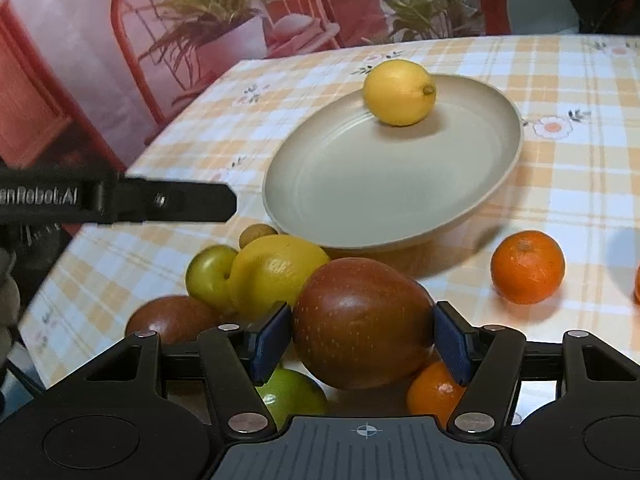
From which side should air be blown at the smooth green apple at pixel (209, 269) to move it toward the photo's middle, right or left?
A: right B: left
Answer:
B
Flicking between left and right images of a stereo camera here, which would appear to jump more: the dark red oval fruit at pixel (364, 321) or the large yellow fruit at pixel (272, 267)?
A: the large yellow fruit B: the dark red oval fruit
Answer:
B
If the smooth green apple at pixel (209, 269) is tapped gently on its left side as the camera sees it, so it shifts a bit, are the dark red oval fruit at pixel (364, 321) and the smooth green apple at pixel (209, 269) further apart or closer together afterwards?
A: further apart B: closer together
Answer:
B
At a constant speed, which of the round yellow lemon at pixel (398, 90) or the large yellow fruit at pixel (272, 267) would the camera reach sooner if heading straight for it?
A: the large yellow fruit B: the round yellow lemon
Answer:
A
